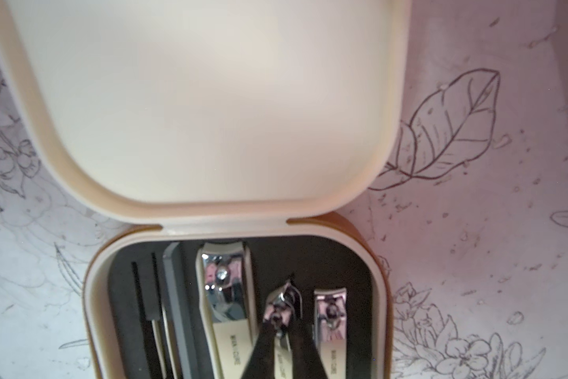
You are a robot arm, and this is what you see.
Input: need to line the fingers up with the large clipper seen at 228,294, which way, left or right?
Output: Left
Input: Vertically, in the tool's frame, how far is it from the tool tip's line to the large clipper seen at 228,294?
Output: 1.5 centimetres up
